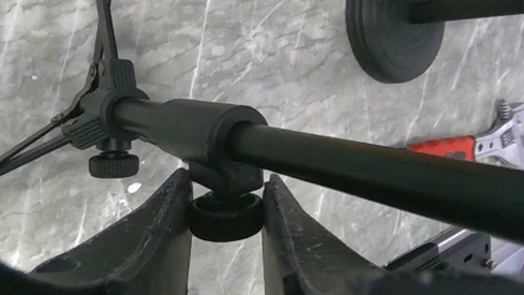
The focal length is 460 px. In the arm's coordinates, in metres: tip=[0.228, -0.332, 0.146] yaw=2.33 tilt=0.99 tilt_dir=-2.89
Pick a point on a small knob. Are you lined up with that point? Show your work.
Small knob: pixel (113, 165)
Where the gripper would land if lowered vertically: (138, 155)
Error right in the picture: about -0.012 m
Error up in the picture: about -0.004 m
Picture right, in the arm's axes = (cos(yaw), sin(yaw)) = (cos(2.33), sin(2.33)) = (-0.688, 0.725)
Picture up, in the arm's axes = (-sin(yaw), cos(yaw)) = (-0.725, -0.688)
Move = error right * picture right + error up * picture up = -0.012 * (-0.688, 0.725) + (-0.004) * (-0.725, -0.688) = (0.011, -0.006) m
Target = tip + move = (0.228, -0.332) + (0.011, -0.006) = (0.239, -0.338) m
Length of the move = sqrt(0.011^2 + (-0.006)^2) = 0.013 m
Lined up (within 0.02 m)? 0.013 < 0.02, so yes
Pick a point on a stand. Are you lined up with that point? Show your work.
Stand: pixel (397, 8)
Where the gripper would land if lowered vertically: (138, 155)
Error right in the picture: about 0.221 m
Error up in the picture: about 0.096 m
Picture right, in the arm's axes = (cos(yaw), sin(yaw)) = (cos(2.33), sin(2.33)) = (-0.688, 0.725)
Picture up, in the arm's axes = (-sin(yaw), cos(yaw)) = (-0.725, -0.688)
Move = error right * picture right + error up * picture up = 0.221 * (-0.688, 0.725) + 0.096 * (-0.725, -0.688) = (-0.222, 0.094) m
Target = tip + move = (0.228, -0.332) + (-0.222, 0.094) = (0.006, -0.238) m
Length of the move = sqrt((-0.222)^2 + 0.094^2) = 0.241 m
Lined up (within 0.02 m)? 0.241 >= 0.02, so no
